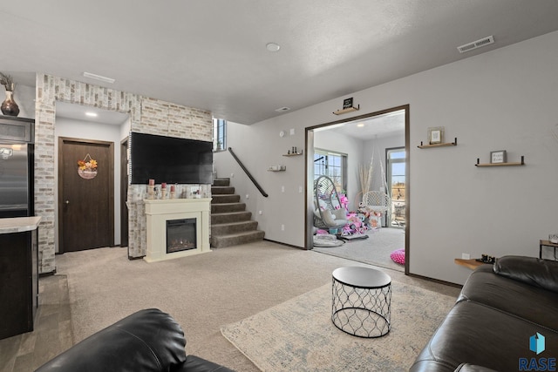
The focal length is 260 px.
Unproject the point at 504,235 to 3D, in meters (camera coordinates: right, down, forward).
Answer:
(2.42, 0.53, 2.75)

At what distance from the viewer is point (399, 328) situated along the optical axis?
2121 mm

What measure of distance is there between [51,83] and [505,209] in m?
5.88

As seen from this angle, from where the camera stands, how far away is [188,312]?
2.44 meters

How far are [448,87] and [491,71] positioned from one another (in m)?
0.41

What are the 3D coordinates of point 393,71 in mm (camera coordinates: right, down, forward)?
(1495, -1489, 3338)

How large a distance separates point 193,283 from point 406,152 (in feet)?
10.7

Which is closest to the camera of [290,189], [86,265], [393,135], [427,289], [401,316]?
[401,316]

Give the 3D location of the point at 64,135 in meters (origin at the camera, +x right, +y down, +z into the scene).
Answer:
(-3.98, -0.94, 4.73)

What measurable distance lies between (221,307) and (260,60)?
278 cm

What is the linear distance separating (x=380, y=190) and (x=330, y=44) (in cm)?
615

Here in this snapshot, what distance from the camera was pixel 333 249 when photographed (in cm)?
494

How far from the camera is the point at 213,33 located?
100 inches

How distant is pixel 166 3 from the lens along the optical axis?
212 centimetres

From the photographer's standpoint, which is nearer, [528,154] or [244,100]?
[528,154]

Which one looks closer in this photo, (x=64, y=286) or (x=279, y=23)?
(x=279, y=23)

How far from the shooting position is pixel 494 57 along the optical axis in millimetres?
2801

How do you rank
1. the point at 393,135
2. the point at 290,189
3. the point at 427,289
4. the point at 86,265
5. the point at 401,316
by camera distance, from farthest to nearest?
1. the point at 393,135
2. the point at 290,189
3. the point at 86,265
4. the point at 427,289
5. the point at 401,316

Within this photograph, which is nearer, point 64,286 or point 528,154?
point 528,154

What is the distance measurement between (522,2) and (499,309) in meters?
2.39

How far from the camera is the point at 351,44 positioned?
2.71m

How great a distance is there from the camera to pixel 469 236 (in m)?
2.99

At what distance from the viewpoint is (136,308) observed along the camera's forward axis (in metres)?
2.50
